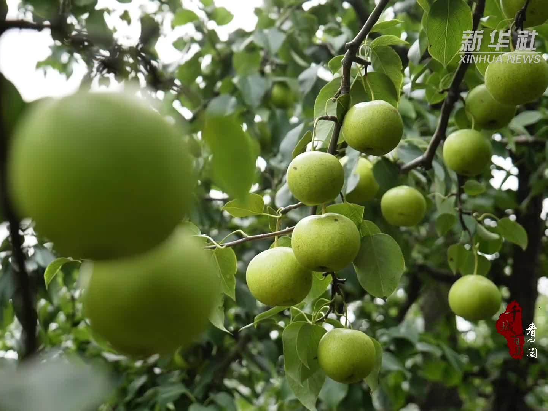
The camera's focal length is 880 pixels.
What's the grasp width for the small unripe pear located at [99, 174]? Roughly 6.0 cm.
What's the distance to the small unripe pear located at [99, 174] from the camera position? Roughly 30.9 cm.
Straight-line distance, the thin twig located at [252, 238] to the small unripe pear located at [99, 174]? Roughly 31.6 cm.
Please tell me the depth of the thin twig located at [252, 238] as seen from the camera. Roughly 61.6 cm.
